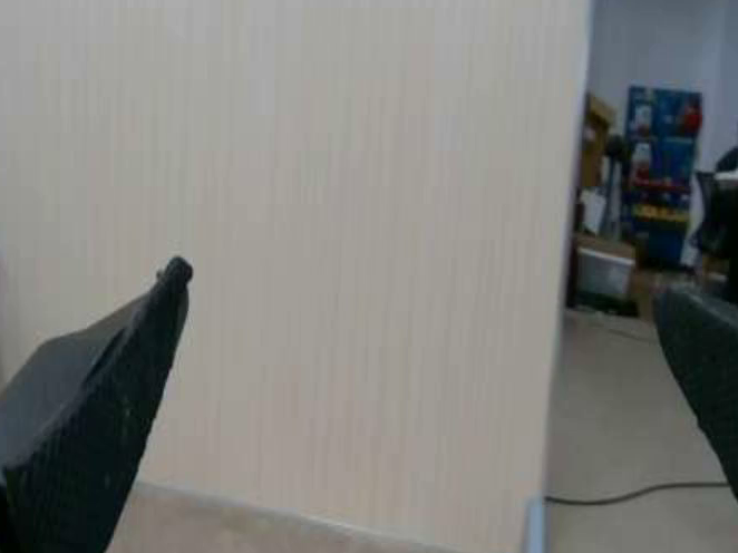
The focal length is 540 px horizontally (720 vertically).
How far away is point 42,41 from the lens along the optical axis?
3.630ft

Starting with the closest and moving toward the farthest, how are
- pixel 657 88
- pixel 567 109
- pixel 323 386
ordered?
pixel 567 109, pixel 323 386, pixel 657 88

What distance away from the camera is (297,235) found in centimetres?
103.9

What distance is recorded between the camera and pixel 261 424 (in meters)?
1.080

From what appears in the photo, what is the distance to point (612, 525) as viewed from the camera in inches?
45.89

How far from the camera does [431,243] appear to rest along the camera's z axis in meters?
0.993

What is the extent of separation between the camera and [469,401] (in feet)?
3.278

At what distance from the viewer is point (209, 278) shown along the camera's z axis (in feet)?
3.537

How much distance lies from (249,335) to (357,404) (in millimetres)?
235

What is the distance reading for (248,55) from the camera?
1.032 metres

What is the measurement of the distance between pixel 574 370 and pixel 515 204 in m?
1.426

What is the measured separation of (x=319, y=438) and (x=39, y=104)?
2.488ft

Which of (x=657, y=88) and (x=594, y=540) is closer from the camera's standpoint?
(x=594, y=540)

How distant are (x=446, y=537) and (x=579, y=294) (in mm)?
2646

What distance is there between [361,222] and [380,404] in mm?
260

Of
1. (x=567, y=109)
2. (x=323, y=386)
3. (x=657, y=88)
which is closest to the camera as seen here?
(x=567, y=109)

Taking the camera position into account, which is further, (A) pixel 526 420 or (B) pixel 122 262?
(B) pixel 122 262

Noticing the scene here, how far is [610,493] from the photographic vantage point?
1289 mm

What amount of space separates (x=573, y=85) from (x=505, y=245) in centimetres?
23.5

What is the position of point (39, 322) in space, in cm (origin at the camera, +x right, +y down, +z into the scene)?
(-69.4, 7.4, 115.6)

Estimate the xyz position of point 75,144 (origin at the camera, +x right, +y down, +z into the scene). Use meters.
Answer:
(-0.590, -0.198, 1.111)

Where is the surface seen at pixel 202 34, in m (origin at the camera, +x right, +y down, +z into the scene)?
(-0.314, -0.342, 1.046)

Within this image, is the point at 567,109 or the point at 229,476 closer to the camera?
the point at 567,109
